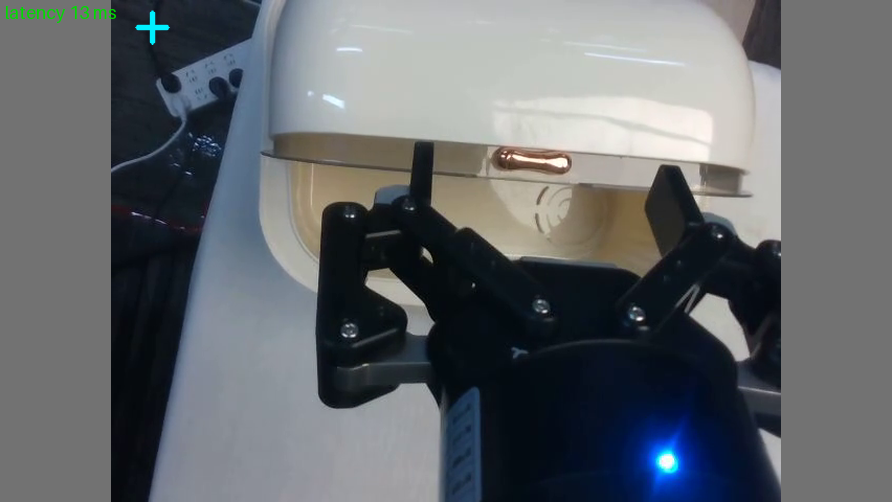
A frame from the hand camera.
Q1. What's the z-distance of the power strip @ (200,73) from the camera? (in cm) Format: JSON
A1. {"result_cm": 131}

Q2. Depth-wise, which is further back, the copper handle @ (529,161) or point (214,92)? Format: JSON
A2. {"result": "point (214,92)"}

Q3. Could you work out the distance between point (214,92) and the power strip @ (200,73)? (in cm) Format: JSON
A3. {"result_cm": 5}

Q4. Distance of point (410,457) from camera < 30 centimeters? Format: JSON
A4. {"result": false}

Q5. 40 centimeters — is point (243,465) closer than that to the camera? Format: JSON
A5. {"result": false}

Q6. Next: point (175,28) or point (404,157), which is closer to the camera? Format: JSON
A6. {"result": "point (404,157)"}

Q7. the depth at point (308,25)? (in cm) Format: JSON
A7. {"result_cm": 36}

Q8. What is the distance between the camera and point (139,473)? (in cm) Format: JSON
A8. {"result_cm": 138}

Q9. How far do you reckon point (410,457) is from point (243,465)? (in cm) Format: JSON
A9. {"result_cm": 17}

